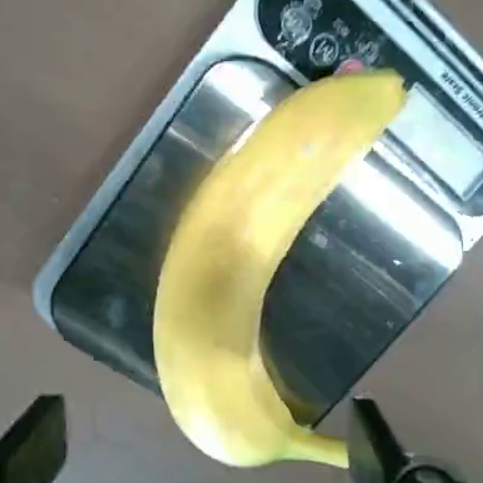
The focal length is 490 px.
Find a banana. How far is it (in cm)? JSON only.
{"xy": [229, 267], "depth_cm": 17.6}
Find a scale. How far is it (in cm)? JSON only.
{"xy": [119, 272], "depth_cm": 21.3}
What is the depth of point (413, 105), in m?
0.201
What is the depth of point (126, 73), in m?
0.209
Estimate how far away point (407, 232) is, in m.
0.213
